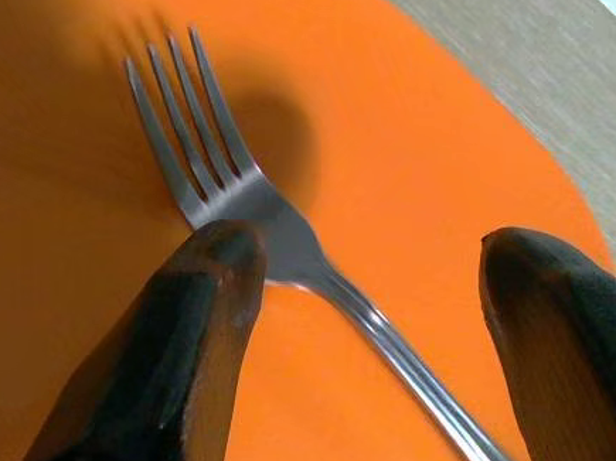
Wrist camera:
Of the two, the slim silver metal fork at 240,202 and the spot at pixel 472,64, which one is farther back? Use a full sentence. Comparing the slim silver metal fork at 240,202 with the spot at pixel 472,64, the object at greater depth is the spot at pixel 472,64.
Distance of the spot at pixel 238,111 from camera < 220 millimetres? yes
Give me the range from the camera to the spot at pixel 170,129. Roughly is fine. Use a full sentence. Looking through the camera, the spot at pixel 170,129 is about 138 millimetres away.
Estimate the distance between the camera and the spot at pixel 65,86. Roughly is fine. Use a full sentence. By my estimate, the spot at pixel 65,86 is 129 millimetres from the camera.
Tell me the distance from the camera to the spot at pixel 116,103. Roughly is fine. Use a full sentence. The range from the camera to the spot at pixel 116,103 is 133 millimetres.
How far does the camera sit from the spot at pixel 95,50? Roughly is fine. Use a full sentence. In camera coordinates, the spot at pixel 95,50 has a depth of 135 millimetres.
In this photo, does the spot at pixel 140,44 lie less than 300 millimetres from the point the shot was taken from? yes
